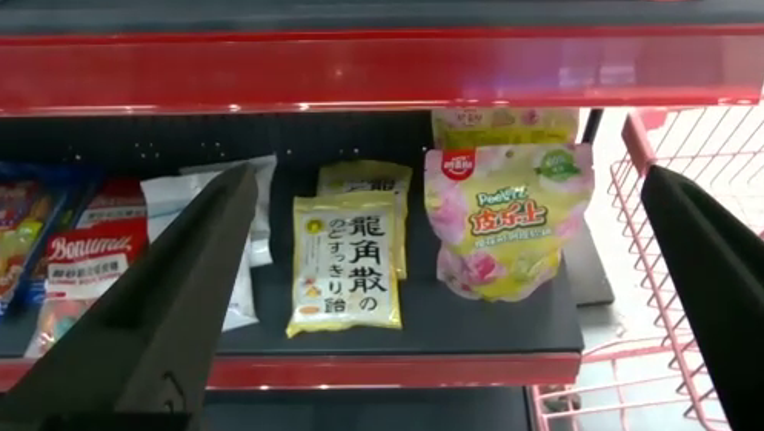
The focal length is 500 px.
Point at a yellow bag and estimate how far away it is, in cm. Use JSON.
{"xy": [343, 288], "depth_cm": 62.1}
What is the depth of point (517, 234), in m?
0.56
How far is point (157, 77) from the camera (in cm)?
25.1
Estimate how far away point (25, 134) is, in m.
0.71
